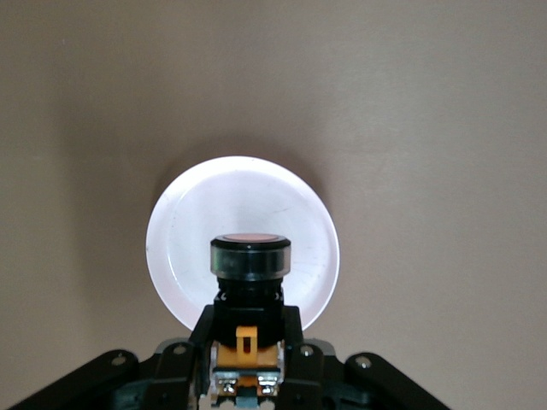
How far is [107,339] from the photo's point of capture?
36.3 cm

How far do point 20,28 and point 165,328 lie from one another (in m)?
0.333

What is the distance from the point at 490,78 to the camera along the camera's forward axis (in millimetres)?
274

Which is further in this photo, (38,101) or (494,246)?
(38,101)

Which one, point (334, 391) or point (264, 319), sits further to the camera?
point (264, 319)

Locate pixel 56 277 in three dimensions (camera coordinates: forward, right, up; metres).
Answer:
(0.359, -0.240, -0.077)

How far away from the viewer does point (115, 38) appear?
0.311m

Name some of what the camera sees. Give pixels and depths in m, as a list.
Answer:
- plate [197, 231]: 0.326 m
- switch [250, 295]: 0.139 m

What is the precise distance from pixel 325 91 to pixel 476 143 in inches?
5.44

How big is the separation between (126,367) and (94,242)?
279mm

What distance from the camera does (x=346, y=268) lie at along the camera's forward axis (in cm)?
31.6

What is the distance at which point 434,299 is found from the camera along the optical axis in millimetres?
309

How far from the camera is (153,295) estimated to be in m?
0.347

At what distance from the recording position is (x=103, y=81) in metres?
0.319

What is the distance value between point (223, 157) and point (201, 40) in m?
0.110

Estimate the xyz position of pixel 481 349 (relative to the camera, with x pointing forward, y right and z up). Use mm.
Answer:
(310, 195, -136)

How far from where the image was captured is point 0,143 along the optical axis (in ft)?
1.126

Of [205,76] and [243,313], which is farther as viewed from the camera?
[205,76]
